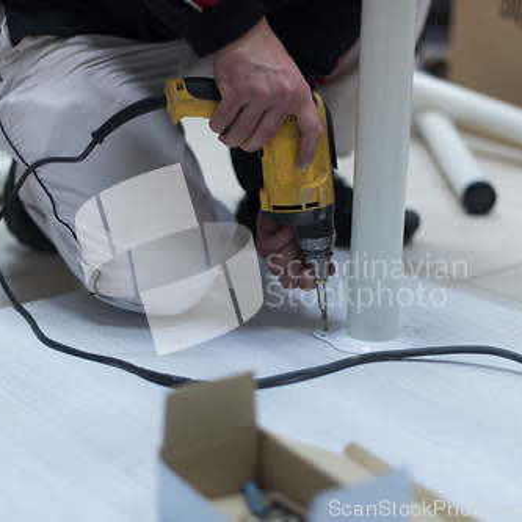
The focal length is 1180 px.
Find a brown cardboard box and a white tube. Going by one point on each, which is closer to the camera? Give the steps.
Brown cardboard box: at (271, 463), depth ≈ 89.7 cm
White tube: at (455, 160), depth ≈ 178.8 cm
Comparison: 89.7 < 178.8
Closer: brown cardboard box
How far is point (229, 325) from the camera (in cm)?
123.0
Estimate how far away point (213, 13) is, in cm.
107.9
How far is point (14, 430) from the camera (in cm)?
101.9
